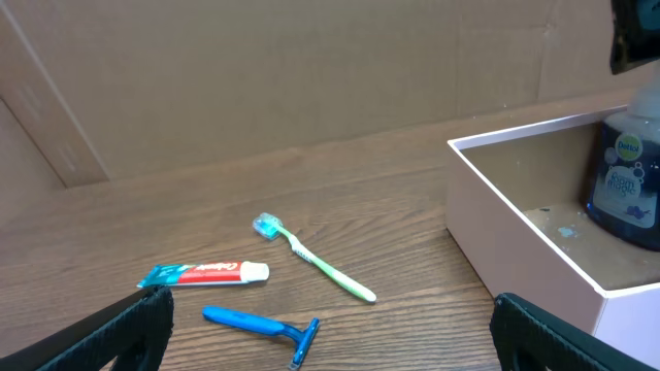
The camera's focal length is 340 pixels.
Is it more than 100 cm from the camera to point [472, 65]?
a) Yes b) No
b)
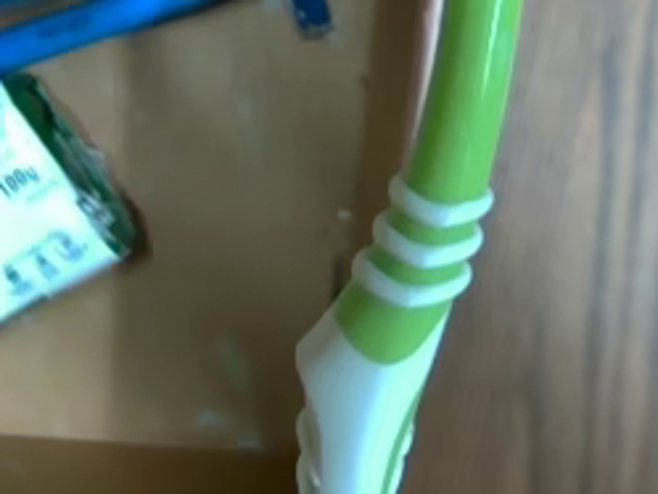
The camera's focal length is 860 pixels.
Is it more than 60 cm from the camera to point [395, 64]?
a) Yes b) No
b)
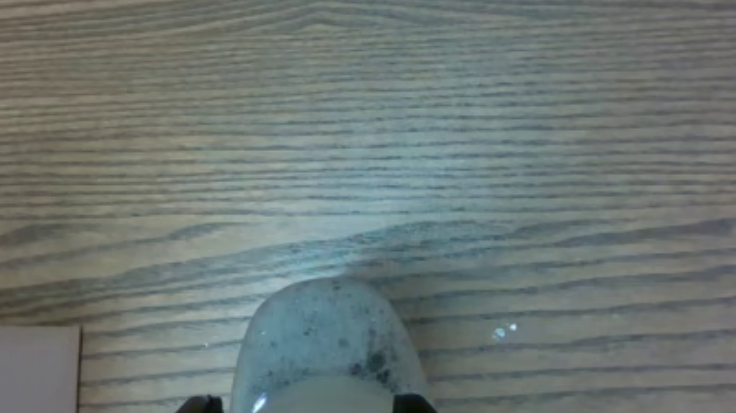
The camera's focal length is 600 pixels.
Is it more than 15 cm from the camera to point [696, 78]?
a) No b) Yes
b)
